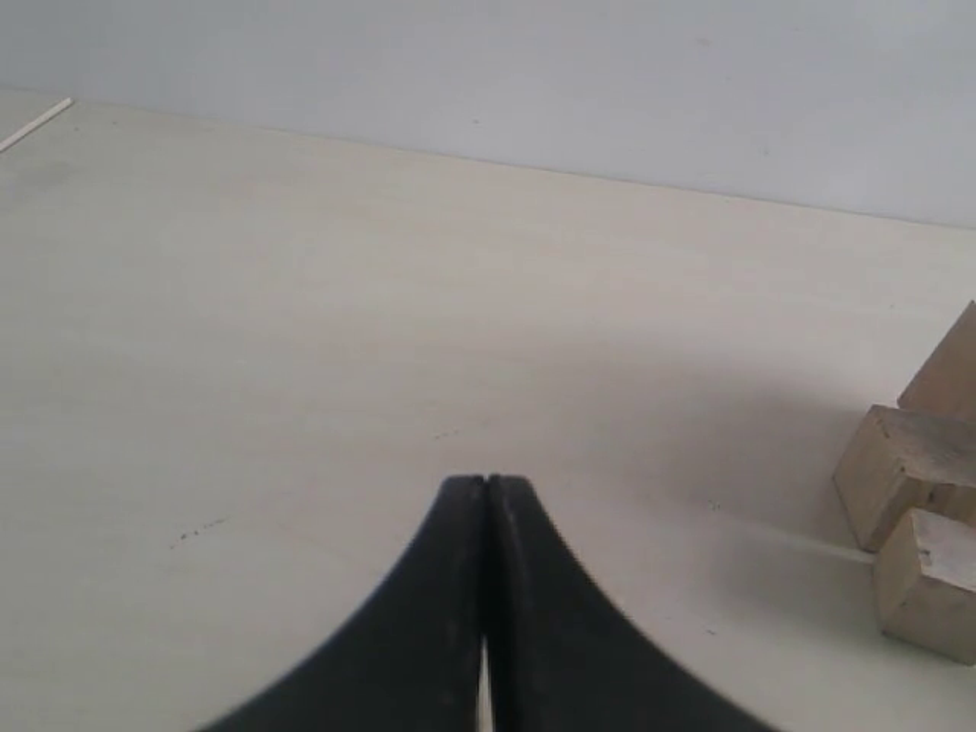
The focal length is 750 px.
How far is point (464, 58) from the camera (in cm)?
63.3
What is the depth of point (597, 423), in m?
0.407
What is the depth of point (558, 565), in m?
0.089
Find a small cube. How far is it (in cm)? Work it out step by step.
Location: (926, 560)
Edges: (924, 511), (924, 647)
Apparent size = 647 - 511 = 136 px
Physical size: about 5.5 cm
Distance from the camera = focal length * physical size / apparent size = 750 * 5.5 / 136 = 30.3 cm
